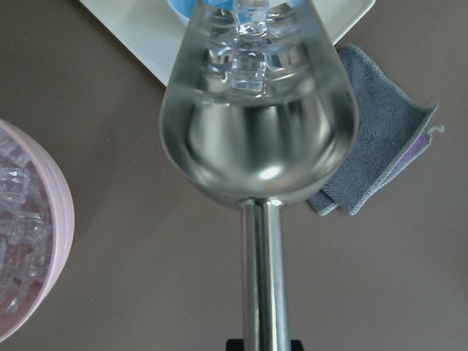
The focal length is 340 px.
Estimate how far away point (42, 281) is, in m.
0.296
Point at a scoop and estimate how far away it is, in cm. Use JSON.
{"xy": [259, 151], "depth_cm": 11.7}
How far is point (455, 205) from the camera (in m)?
0.336
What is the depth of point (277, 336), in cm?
9.3
